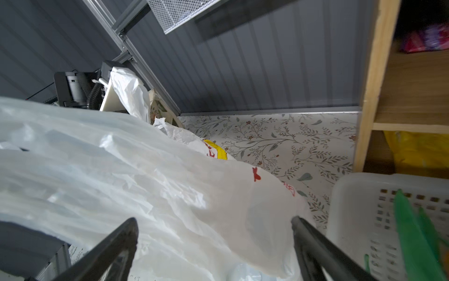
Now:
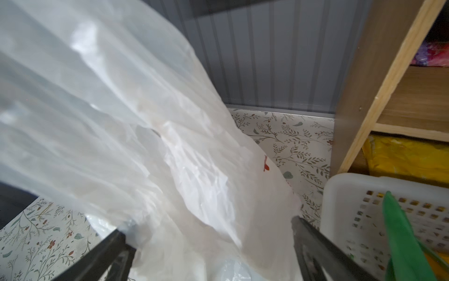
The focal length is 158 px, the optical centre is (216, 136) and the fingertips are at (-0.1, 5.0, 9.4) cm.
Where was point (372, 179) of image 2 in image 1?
[384, 177]
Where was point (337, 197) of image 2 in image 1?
[345, 198]
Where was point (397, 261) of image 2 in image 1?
[407, 260]
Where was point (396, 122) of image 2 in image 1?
[395, 119]
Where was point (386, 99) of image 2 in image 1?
[375, 101]
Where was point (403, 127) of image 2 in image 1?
[403, 124]
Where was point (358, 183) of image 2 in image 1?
[368, 182]
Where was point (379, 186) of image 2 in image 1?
[393, 184]
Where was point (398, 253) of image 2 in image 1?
[408, 253]
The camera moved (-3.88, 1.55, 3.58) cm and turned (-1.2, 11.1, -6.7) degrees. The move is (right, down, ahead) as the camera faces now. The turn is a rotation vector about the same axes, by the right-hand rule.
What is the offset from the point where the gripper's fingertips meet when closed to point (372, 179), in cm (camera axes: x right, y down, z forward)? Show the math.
Match in image 1: (384, 177)
Lens distortion: small
Without the rotation = (384, 177) rotated by (1.2, -11.1, 6.7) degrees = (324, 182)
Shift in x = 324 - 372 = -48 px
Pixels from centre = 324 - 216 = 108 px
Depth = (focal length * move right - pixels from centre * move ahead) / shift = (158 * (-3.88) - 108 * 3.58) / (-48) = (-613.04 - 386.64) / (-48) = -999.68 / (-48) = 20.8 cm
Right of the camera ≈ 20.7 cm
Down from the camera ≈ 5.3 cm
Offset = (right, down, depth) - fingertips = (20.7, 5.3, 20.8) - (-0.1, 5.0, 9.4) = (20.8, 0.3, 11.4) cm
Between the fingers? no
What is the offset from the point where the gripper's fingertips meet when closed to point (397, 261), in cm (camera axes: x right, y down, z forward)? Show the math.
Match in image 1: (407, 260)
Lens distortion: small
Without the rotation = (407, 260) rotated by (1.2, -11.1, 6.7) degrees = (332, 250)
Shift in x = 332 - 397 = -65 px
Pixels from centre = 332 - 216 = 116 px
Depth = (focal length * move right - pixels from centre * move ahead) / shift = (158 * (-3.88) - 116 * 3.58) / (-65) = (-613.04 - 415.28) / (-65) = -1028.32 / (-65) = 15.8 cm
Right of the camera ≈ 18.1 cm
Down from the camera ≈ 11.7 cm
Offset = (right, down, depth) - fingertips = (18.1, 11.7, 15.8) - (-0.1, 5.0, 9.4) = (18.2, 6.7, 6.4) cm
Between the fingers? no
